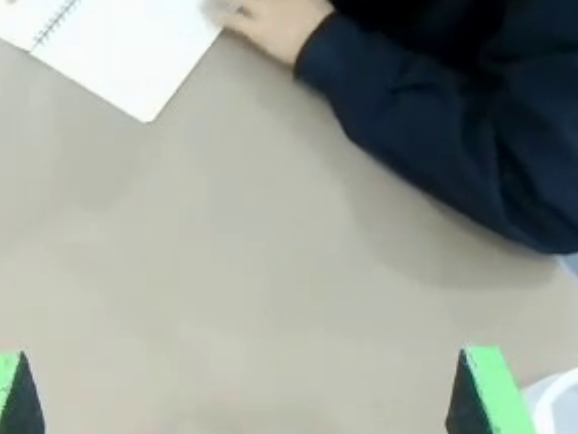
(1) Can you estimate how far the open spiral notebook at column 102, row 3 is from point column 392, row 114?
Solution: ~30.6 cm
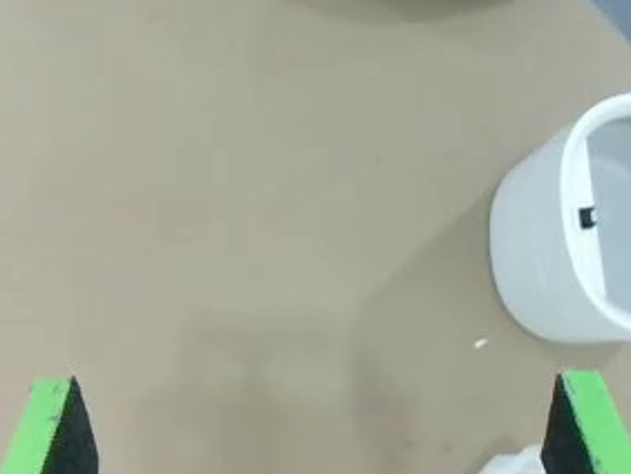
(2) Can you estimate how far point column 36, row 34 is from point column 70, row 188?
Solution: ~11.3 cm
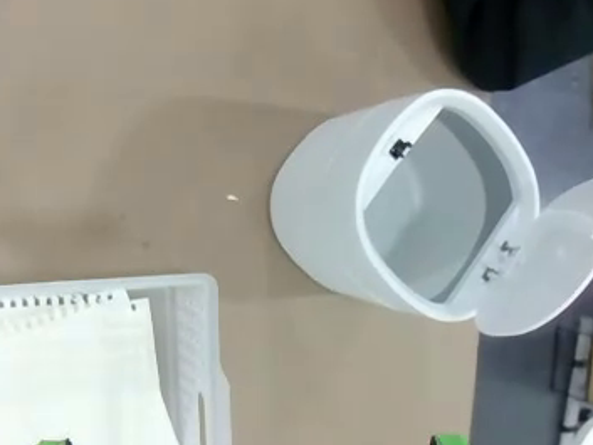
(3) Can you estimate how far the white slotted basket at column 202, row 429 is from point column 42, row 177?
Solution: ~20.3 cm
